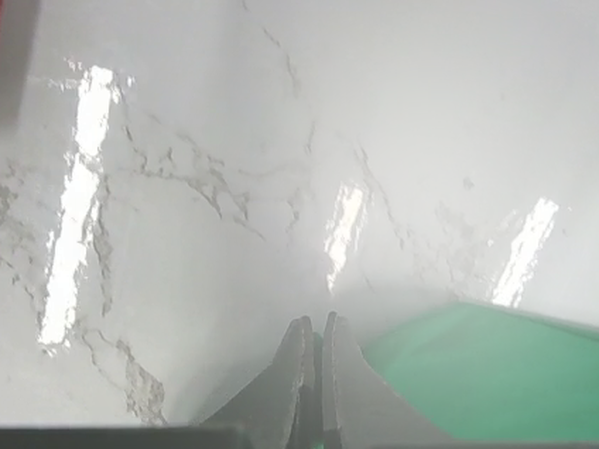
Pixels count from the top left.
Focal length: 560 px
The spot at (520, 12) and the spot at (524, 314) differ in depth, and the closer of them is the spot at (520, 12).
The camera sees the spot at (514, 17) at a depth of 5.4 in.
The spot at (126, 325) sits 5.9 in from the camera.
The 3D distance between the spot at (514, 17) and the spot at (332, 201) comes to 2.5 in.
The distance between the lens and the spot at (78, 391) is 6.1 in.
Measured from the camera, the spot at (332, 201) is 5.7 in away.
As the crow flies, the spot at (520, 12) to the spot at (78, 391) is 6.0 in.
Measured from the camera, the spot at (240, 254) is 5.8 in away.
